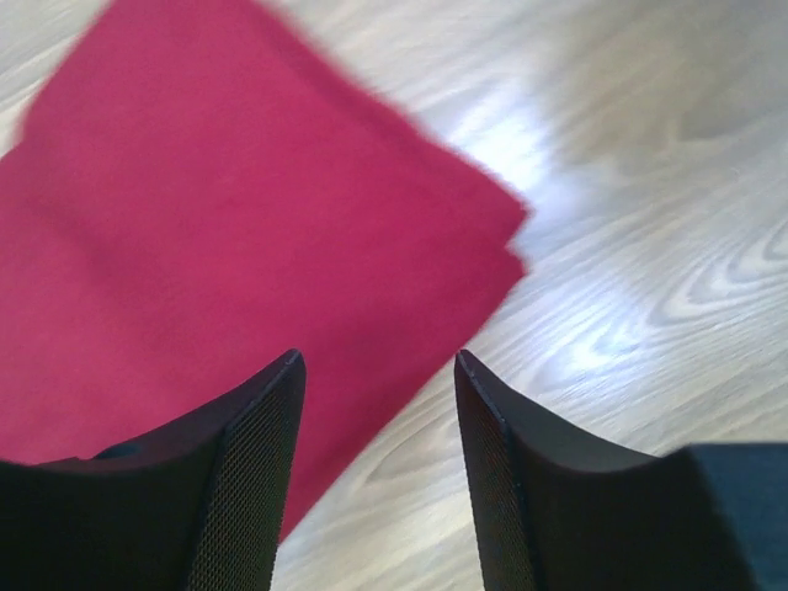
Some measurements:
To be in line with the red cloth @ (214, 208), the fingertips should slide 7.3cm to the left.
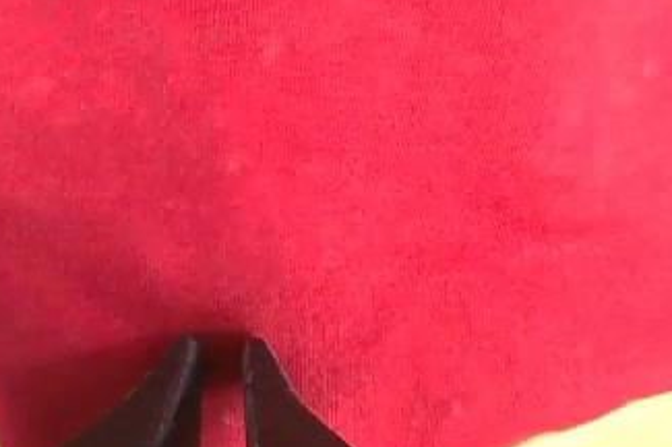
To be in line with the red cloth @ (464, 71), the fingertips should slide 4.5cm to the right.
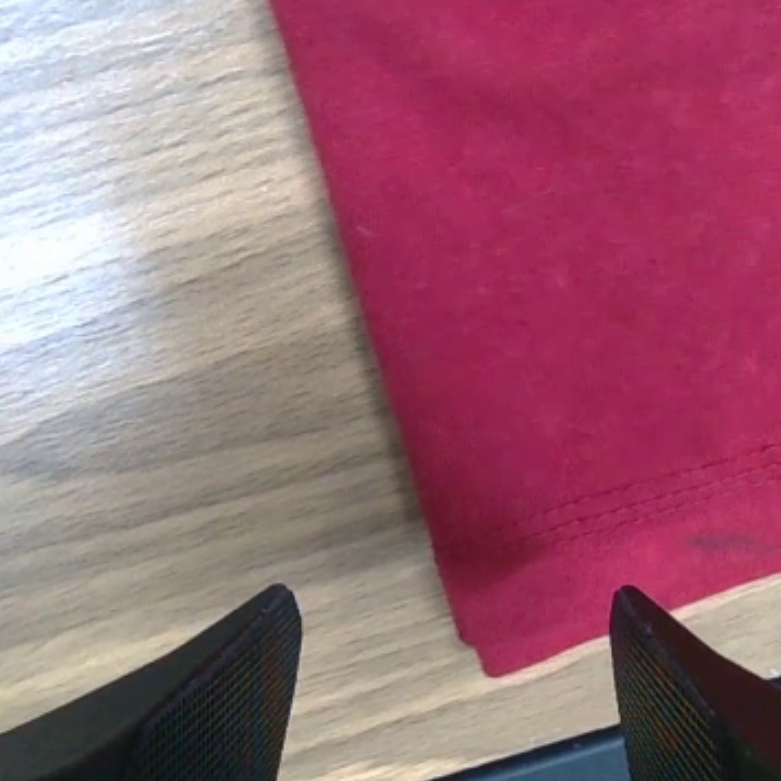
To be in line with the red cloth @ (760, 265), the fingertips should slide 5.4cm to the right.
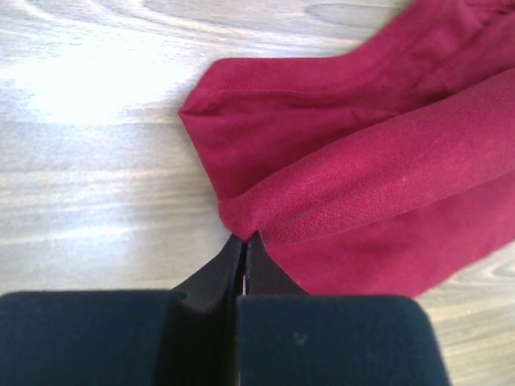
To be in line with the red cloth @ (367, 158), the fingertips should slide 6.4cm to the right.
